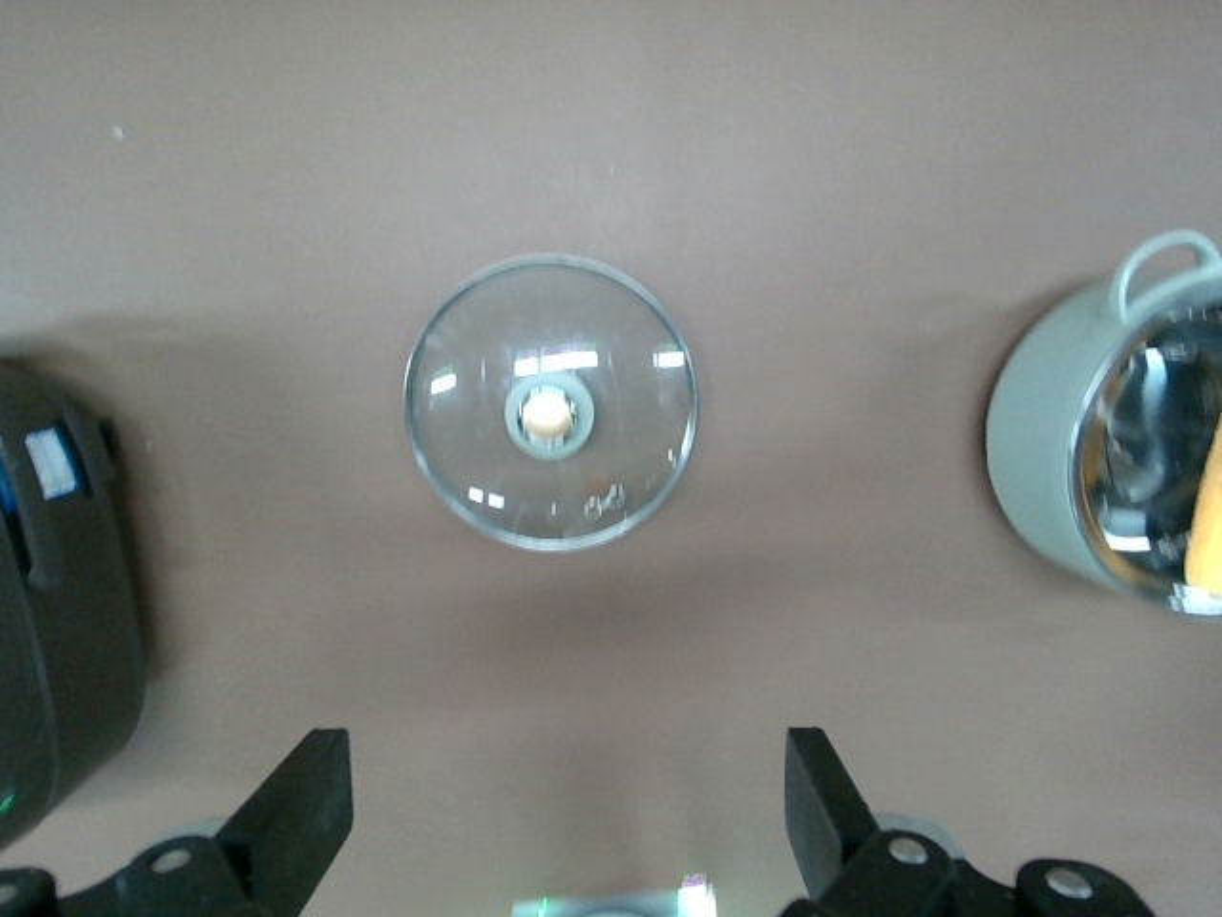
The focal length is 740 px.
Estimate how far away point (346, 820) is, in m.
0.158
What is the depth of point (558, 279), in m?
0.591
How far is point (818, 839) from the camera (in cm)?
12.8
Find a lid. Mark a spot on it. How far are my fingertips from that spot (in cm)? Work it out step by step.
Where the fingertips would meet: pixel (570, 746), depth: about 16.4 cm
Lid: pixel (548, 390), depth: about 57.2 cm
Forward = object depth - fingertip depth = 57.2 - 16.4 = 40.8 cm
Right of the fingertips: about -4.2 cm
Down from the fingertips: about -12.1 cm
Straight-line distance = sqrt(forward^2 + right^2 + down^2) = sqrt(40.8^2 + (-4.2)^2 + (-12.1)^2) = 42.8 cm
